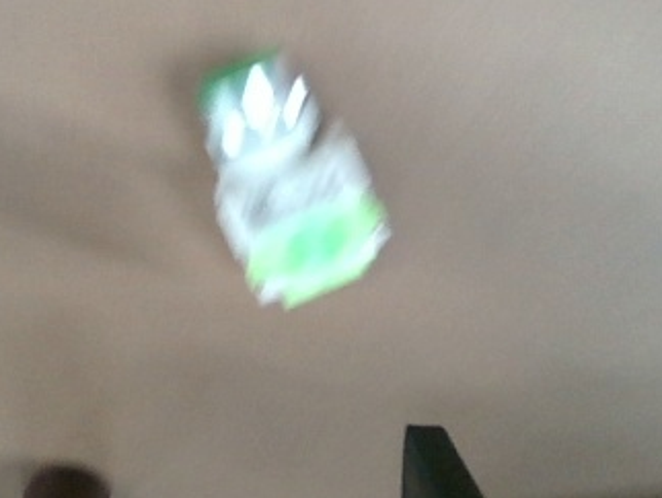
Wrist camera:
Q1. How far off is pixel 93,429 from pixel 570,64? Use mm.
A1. Close to 179 millimetres.

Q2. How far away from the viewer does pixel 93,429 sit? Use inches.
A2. I'd estimate 9.8 inches.

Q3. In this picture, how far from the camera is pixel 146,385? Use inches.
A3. Pixel 146,385 sits about 9.7 inches away.

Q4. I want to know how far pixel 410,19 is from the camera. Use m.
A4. 0.217 metres or so.

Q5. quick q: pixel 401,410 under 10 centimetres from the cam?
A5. no

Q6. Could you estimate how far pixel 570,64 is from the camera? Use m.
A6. It's about 0.229 metres away.

